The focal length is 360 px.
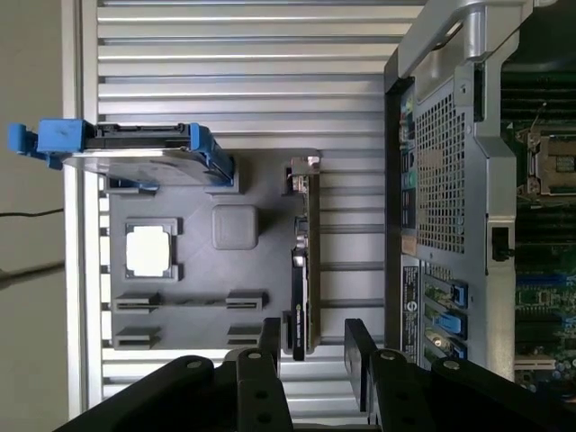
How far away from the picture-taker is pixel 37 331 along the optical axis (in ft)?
3.948

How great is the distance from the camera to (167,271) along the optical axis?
35.3 cm

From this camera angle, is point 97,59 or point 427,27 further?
point 97,59

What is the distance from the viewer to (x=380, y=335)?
374mm

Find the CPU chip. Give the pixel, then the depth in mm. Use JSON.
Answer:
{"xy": [148, 251], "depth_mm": 349}

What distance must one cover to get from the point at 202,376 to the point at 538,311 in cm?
37.9

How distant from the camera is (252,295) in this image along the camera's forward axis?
0.355 metres

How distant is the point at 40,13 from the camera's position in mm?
1188

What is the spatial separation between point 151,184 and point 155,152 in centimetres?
14.1

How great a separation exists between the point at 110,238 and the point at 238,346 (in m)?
0.173

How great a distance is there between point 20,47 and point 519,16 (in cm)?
151.1

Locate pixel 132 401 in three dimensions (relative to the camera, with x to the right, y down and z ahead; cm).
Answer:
(-3.8, 4.4, 8.6)

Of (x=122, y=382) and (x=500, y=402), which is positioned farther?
(x=122, y=382)

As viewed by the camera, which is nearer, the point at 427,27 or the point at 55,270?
the point at 427,27

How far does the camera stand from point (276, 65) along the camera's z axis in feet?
1.213

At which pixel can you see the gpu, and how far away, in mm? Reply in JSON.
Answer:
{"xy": [303, 261], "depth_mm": 294}

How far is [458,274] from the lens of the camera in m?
0.236

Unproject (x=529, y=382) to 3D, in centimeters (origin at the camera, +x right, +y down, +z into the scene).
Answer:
(24.0, 16.1, 35.0)

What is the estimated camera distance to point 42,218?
1184mm
